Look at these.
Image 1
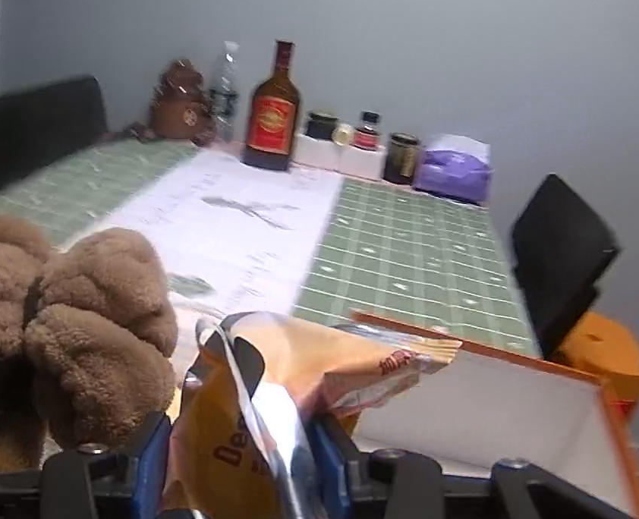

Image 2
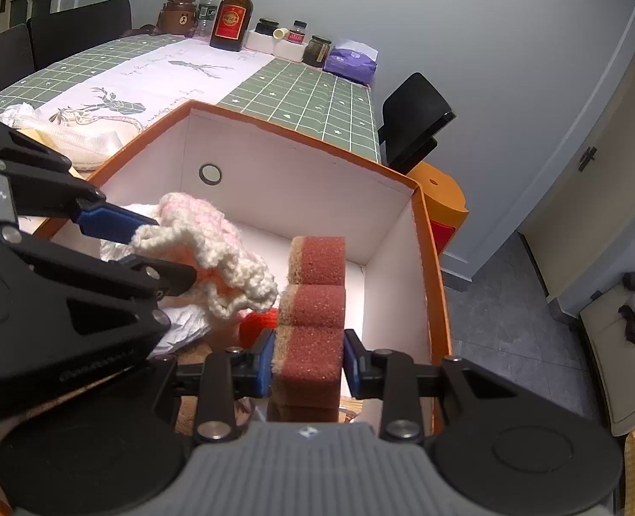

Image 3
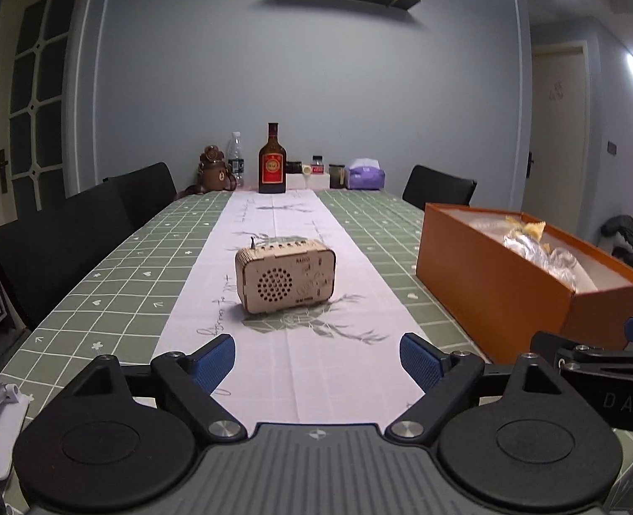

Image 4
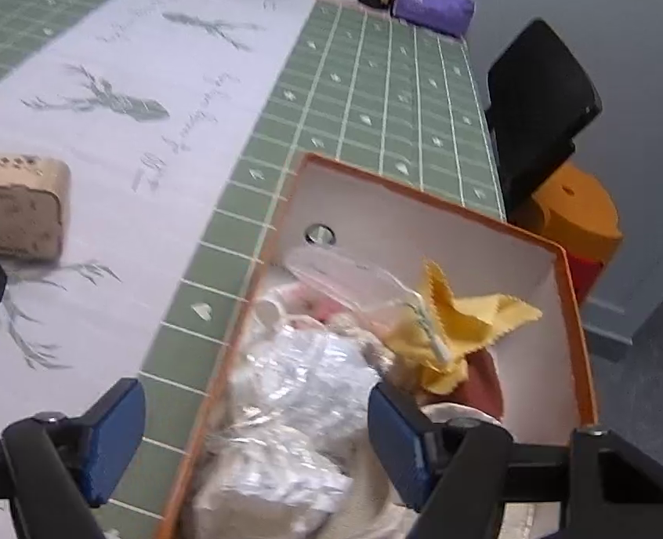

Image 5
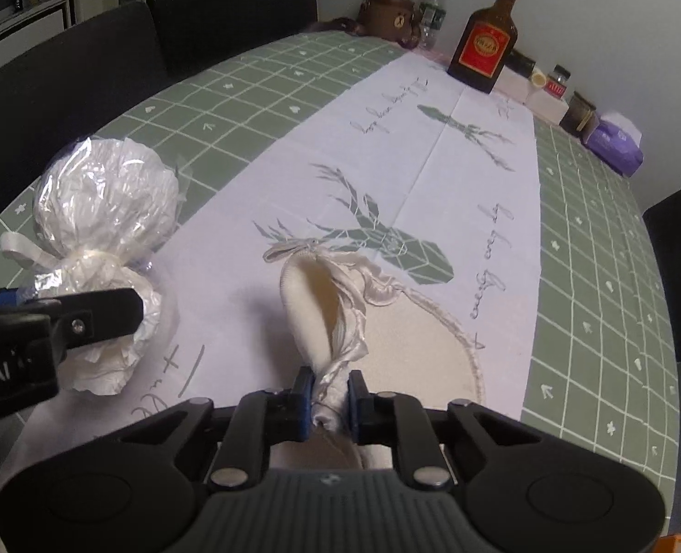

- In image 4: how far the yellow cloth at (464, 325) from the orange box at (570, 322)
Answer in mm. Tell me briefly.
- Close to 95 millimeters.
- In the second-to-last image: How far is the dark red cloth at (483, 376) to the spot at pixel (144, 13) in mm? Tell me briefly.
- My estimate is 721 millimeters.
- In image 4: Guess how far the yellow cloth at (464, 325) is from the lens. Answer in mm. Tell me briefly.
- Close to 343 millimeters.
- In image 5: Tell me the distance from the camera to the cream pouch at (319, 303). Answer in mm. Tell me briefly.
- Somewhere near 153 millimeters.
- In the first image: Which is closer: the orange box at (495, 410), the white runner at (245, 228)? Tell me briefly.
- The orange box, by the look of it.
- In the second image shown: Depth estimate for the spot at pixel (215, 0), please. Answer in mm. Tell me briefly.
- Approximately 758 millimeters.
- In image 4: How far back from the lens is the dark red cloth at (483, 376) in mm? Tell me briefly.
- Somewhere near 360 millimeters.
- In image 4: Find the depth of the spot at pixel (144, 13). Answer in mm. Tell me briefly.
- It's roughly 785 millimeters from the lens.
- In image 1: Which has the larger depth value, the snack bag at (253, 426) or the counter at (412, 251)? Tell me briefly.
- It's the counter.
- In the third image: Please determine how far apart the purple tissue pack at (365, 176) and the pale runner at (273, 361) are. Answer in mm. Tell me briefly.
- The distance is about 1024 millimeters.
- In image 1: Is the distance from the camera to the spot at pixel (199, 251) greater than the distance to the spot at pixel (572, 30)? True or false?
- False
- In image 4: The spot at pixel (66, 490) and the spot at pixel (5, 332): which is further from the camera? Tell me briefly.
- The spot at pixel (5, 332), it's more distant.
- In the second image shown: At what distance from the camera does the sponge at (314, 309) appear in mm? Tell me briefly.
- It's 138 millimeters away.
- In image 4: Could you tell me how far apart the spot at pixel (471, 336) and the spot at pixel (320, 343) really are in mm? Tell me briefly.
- Just about 105 millimeters.
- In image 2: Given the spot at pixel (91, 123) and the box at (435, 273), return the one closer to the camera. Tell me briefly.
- The box at (435, 273) sits closer.
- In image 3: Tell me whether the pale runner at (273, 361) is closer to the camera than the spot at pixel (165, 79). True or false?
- True
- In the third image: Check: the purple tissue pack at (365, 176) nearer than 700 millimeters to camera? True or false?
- False
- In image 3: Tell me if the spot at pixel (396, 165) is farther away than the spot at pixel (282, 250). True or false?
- True
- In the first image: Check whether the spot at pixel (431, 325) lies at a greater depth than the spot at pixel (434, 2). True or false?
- False
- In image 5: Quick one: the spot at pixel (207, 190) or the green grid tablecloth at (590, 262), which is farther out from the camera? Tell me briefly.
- The green grid tablecloth at (590, 262) lies farther out.
